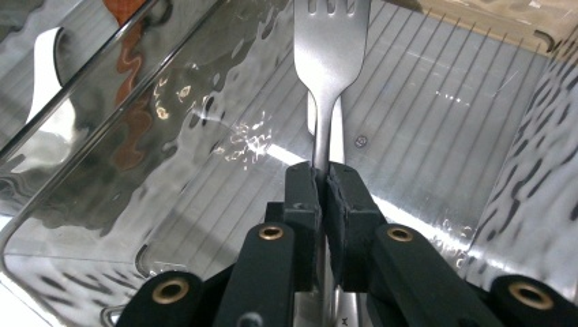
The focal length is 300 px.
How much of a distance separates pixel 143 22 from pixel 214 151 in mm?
77

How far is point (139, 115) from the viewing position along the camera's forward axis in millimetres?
115

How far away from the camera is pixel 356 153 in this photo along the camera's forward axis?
0.172 meters

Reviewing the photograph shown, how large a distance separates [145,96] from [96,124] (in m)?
0.036

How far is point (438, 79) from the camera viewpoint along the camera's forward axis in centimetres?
18.6

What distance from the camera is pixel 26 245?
0.323 ft

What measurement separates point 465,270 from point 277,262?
0.125 meters

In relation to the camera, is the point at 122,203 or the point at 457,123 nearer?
the point at 122,203

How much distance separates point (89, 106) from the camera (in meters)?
0.123

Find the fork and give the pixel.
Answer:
(330, 47)

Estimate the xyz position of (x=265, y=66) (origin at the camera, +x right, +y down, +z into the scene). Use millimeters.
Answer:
(-14, -61, 184)

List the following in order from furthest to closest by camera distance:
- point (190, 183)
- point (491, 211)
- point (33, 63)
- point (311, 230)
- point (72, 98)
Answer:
point (33, 63) > point (190, 183) > point (491, 211) > point (72, 98) > point (311, 230)

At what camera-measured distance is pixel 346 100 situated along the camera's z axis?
0.185 metres

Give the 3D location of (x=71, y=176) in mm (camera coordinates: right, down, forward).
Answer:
(-74, 4, 100)

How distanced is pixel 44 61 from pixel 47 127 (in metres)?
0.129

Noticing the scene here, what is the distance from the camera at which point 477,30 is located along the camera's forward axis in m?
0.198

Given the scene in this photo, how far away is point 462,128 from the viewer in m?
0.173

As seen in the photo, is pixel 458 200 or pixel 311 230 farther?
pixel 458 200
